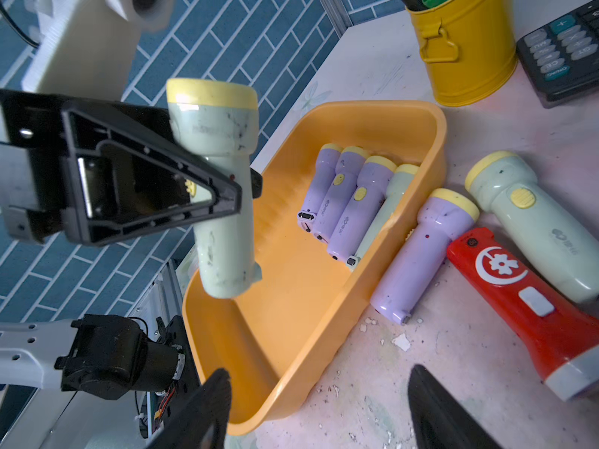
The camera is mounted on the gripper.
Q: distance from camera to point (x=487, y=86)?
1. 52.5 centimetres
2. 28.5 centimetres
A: 2.
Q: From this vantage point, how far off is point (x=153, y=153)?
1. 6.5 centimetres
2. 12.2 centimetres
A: 2.
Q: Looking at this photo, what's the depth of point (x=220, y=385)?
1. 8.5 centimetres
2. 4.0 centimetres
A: 1.
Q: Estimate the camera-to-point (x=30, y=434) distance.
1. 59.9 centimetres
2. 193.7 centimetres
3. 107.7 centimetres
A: 1.
